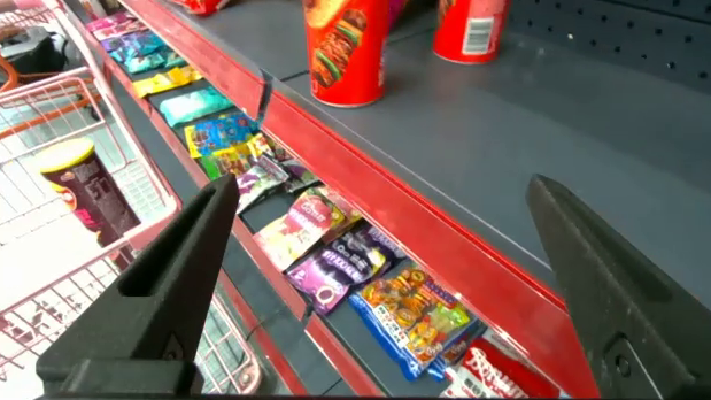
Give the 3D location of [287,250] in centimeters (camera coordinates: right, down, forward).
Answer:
(-12.8, 9.6, 72.3)

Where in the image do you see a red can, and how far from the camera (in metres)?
[347,45], 0.269 metres

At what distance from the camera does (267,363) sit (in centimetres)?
101.1

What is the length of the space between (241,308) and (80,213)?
689 mm

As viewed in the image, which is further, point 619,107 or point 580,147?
point 619,107

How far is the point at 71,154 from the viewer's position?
1.519 ft

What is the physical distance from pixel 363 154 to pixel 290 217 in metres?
0.514

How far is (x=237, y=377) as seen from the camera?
3.195 ft

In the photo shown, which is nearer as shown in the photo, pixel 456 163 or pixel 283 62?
pixel 456 163

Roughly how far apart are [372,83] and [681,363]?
26.7 cm

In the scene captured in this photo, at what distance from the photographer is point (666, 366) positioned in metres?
0.068

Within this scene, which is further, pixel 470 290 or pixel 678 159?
pixel 678 159

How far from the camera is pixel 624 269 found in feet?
0.287

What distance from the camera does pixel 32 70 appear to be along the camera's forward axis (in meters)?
2.095

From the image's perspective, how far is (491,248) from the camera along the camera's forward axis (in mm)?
210

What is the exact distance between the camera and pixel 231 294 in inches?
44.54

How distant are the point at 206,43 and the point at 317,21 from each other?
0.763 feet

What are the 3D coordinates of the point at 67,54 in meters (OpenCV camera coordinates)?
(-1.856, -0.937, 2.418)
